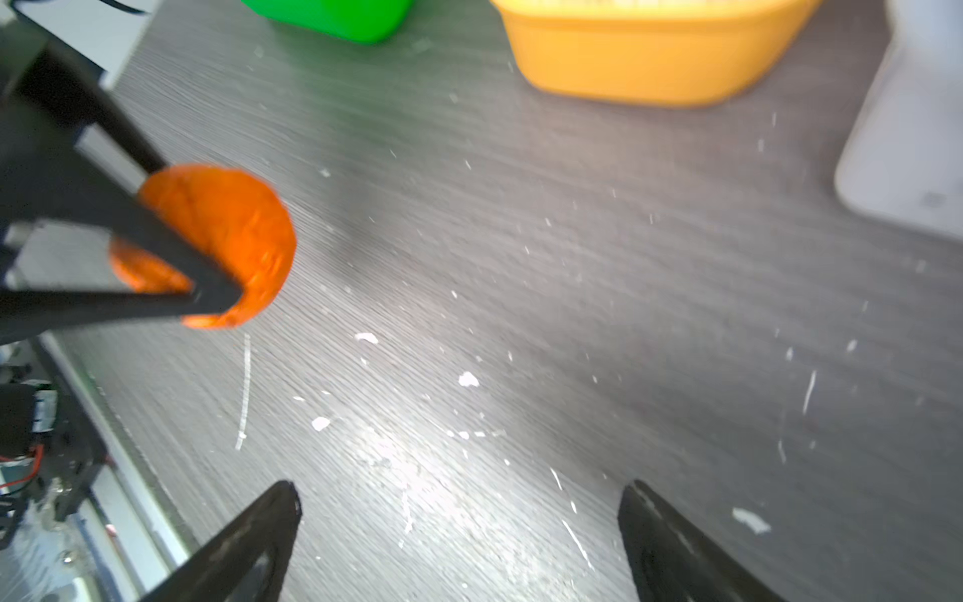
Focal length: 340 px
gripper line to the orange at pixel x=225, y=211, vertical (wrist cam): 5.8 cm up.
tool tip to the small yellow tub at pixel x=670, y=53: 19.1 cm.
the orange at pixel x=225, y=211 horizontal side vs hand: Left.
end effector to the orange at pixel x=225, y=211 axial: 7.3 cm.
